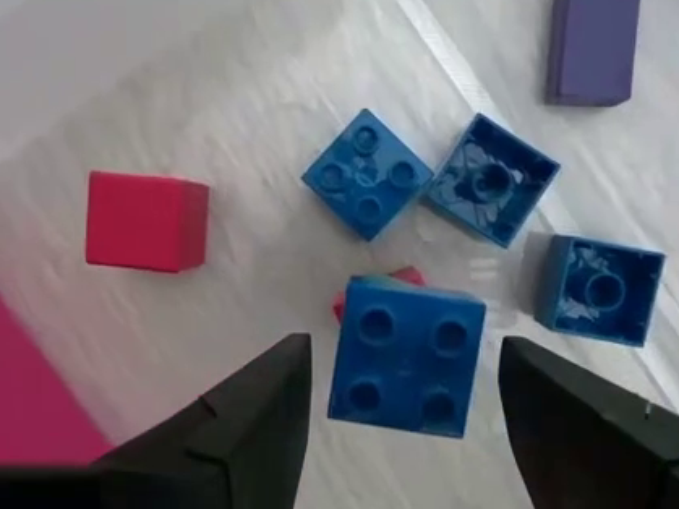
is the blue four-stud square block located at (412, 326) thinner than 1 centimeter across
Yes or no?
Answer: no
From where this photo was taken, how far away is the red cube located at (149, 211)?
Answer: 17.3 centimeters
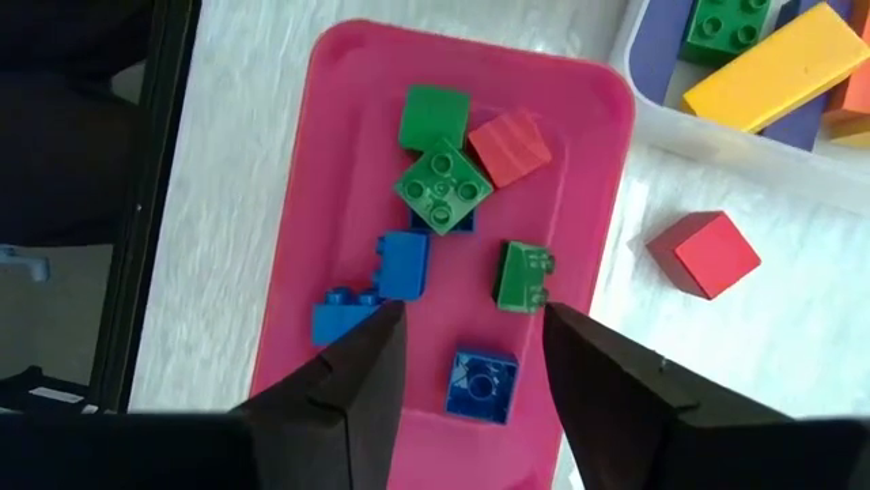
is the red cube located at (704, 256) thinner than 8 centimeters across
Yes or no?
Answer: yes
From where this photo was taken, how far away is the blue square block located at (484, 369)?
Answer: 22.8 centimeters
